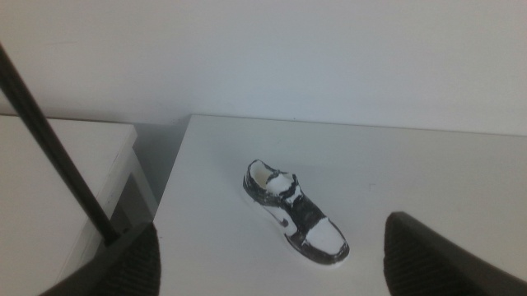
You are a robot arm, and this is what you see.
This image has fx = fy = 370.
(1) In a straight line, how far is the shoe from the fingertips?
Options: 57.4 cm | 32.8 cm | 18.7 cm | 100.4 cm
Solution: 32.8 cm
